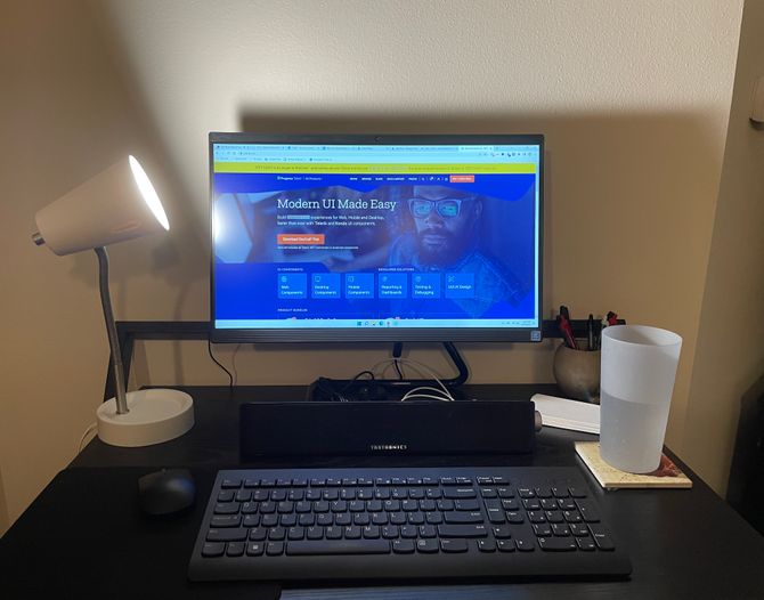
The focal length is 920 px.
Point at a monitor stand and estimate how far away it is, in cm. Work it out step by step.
Pixel: (388, 384)
Opposite edges: (308, 395), (469, 371)
Apparent span = sqrt((469 - 308)^2 + (395 - 371)^2) = 163 px
Physical span: about 24.5 cm
Depth = focal length * physical span / apparent span = 920 * 24.5 / 163 = 138.3 cm
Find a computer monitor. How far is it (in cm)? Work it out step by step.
Pixel: (376, 236)
Opposite edges: (212, 236), (541, 238)
Apparent span = sqrt((541 - 212)^2 + (238 - 236)^2) = 329 px
Physical span: about 46.7 cm
Depth = focal length * physical span / apparent span = 920 * 46.7 / 329 = 130.6 cm
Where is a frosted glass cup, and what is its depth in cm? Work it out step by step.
Pixel: (635, 395)
Opposite edges: (628, 471), (642, 325)
Apparent span = sqrt((642 - 628)^2 + (471 - 325)^2) = 147 px
Physical span: about 18.4 cm
Depth = focal length * physical span / apparent span = 920 * 18.4 / 147 = 115.2 cm
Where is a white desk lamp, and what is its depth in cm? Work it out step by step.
Pixel: (98, 229)
Opposite edges: (96, 177), (146, 444)
Apparent span = sqrt((146 - 96)^2 + (444 - 177)^2) = 272 px
Physical span: about 34.9 cm
Depth = focal length * physical span / apparent span = 920 * 34.9 / 272 = 118.0 cm
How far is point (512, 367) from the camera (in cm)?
146.0
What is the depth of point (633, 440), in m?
1.16
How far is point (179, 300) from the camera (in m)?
1.42
